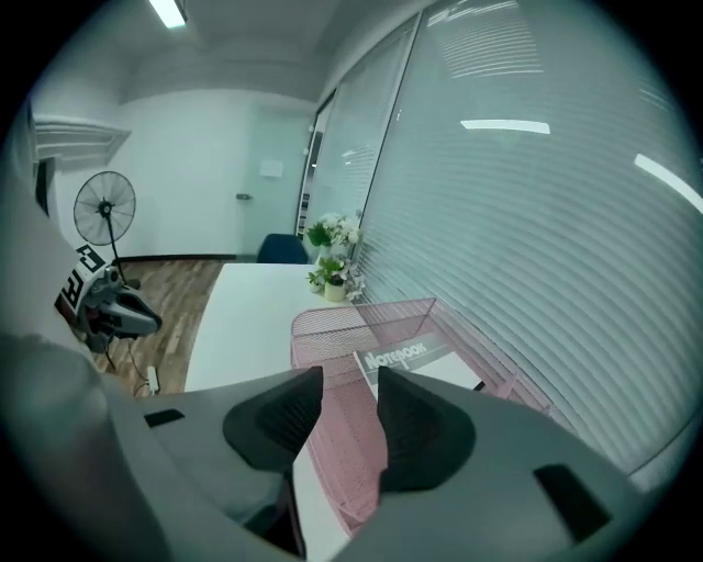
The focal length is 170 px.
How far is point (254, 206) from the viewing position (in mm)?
2176

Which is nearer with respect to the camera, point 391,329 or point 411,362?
point 411,362

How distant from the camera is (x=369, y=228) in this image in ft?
2.235

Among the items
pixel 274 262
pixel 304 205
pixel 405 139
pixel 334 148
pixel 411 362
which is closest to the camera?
pixel 411 362

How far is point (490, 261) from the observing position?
289mm

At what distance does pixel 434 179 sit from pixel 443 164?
4.9 centimetres

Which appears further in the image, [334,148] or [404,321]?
[334,148]

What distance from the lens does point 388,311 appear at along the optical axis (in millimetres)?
310

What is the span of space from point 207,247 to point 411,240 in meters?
3.003

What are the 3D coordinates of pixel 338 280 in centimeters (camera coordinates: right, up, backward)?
(-5.5, 0.0, -69.9)

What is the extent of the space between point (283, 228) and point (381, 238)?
7.796ft

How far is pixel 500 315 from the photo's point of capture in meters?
0.270

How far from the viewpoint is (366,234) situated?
704 millimetres

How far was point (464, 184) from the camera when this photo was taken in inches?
12.77

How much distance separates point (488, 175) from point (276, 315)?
760mm

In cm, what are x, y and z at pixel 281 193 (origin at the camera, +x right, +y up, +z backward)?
(-107.2, 132.7, -225.8)

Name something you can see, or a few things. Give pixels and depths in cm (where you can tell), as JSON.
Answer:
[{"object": "notebook", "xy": [415, 356], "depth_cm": 25.4}, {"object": "organizer", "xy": [330, 322], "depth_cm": 26.0}, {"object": "fan", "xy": [104, 204]}]

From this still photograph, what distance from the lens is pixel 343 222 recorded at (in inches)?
26.72
